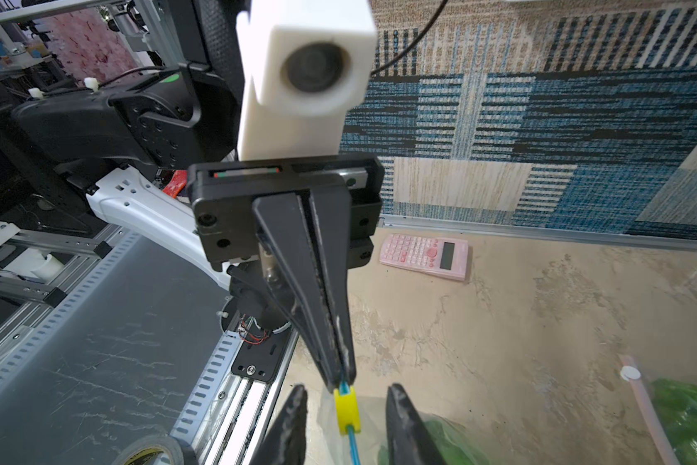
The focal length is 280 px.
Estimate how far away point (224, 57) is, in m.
0.159
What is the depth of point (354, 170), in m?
0.159
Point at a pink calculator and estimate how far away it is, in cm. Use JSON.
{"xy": [431, 255], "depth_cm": 51.6}
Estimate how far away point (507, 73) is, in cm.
43.1
